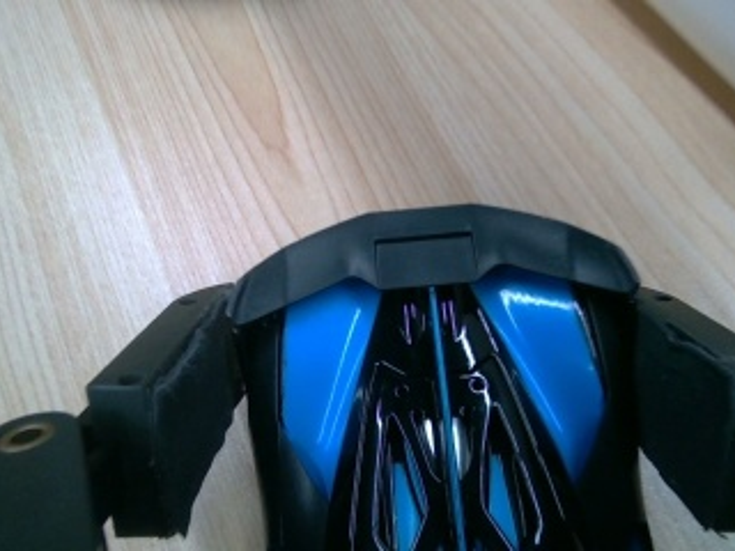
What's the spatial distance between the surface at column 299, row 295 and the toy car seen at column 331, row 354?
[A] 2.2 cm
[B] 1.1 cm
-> [B]
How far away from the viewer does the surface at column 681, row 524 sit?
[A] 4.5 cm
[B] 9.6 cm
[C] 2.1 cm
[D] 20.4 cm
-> [B]
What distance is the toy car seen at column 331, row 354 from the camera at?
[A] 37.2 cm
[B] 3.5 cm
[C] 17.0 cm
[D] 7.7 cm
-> [D]
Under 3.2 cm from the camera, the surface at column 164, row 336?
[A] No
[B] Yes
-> [A]
